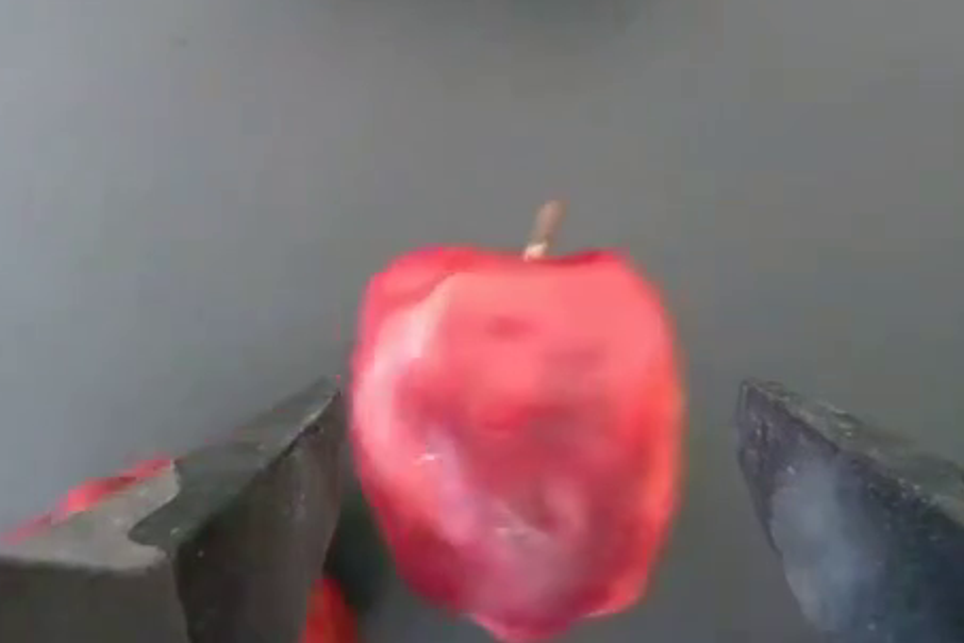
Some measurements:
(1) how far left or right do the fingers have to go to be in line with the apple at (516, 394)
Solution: Left: 0.5 cm.
